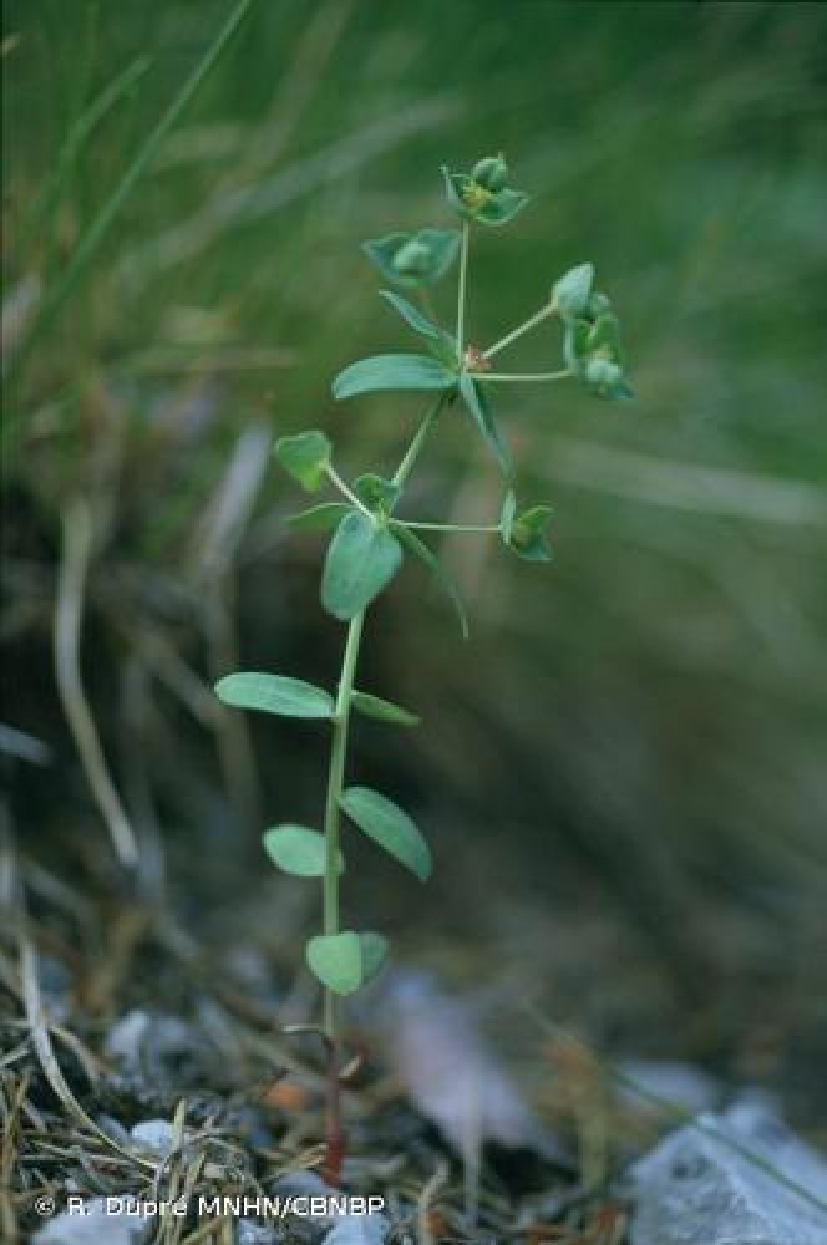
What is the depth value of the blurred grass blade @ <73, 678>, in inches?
~12.4 inches
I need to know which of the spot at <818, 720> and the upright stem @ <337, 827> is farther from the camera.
the spot at <818, 720>
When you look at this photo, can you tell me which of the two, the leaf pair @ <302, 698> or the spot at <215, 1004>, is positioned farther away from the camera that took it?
the spot at <215, 1004>
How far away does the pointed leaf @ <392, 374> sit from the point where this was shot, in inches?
~9.1 inches
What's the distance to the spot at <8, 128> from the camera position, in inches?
~12.7 inches
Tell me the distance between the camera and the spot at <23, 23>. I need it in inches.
~12.8 inches
